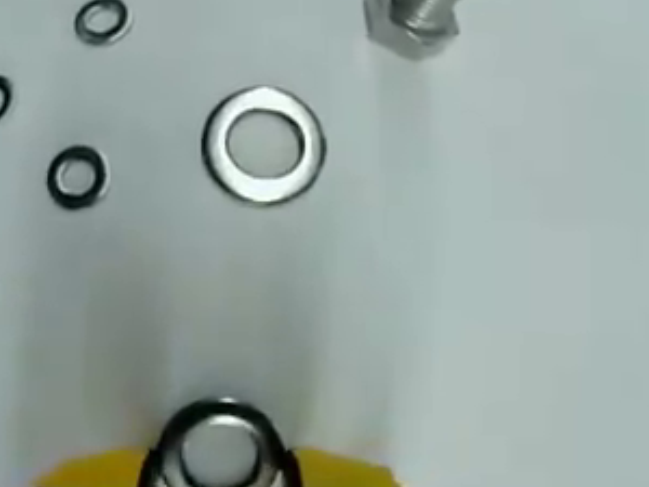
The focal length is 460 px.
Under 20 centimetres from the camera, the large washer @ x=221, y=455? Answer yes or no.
Yes
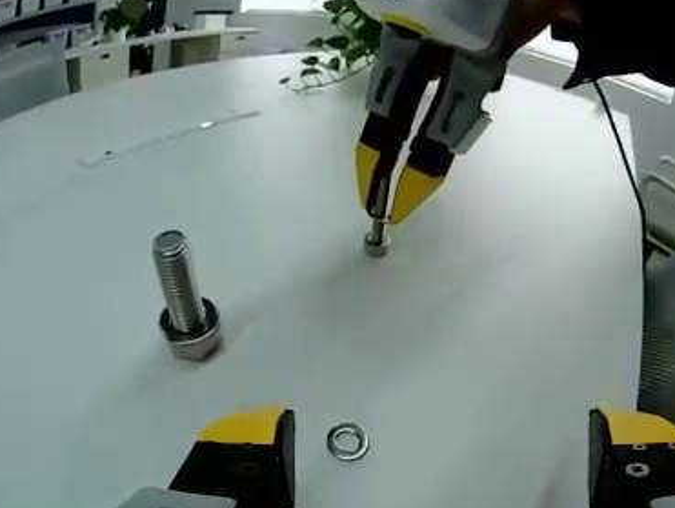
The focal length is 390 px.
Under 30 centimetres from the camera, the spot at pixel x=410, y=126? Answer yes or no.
Yes
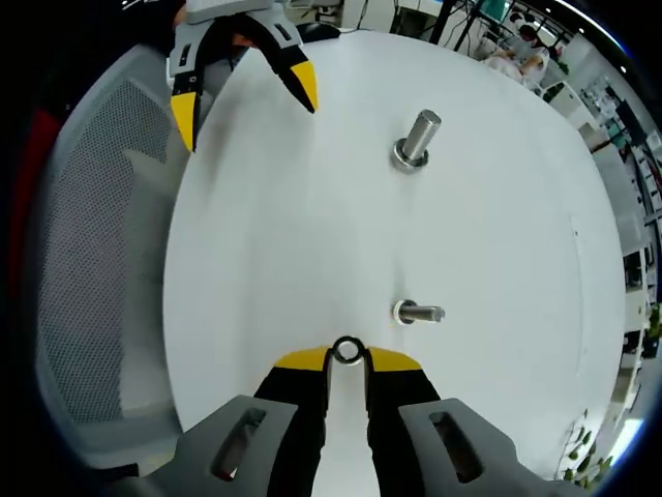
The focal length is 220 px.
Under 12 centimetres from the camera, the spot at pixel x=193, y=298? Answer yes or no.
No
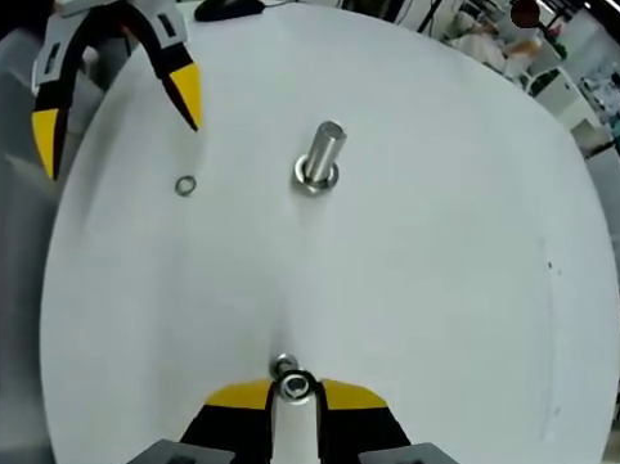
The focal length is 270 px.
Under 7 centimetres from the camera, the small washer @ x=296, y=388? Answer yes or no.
No
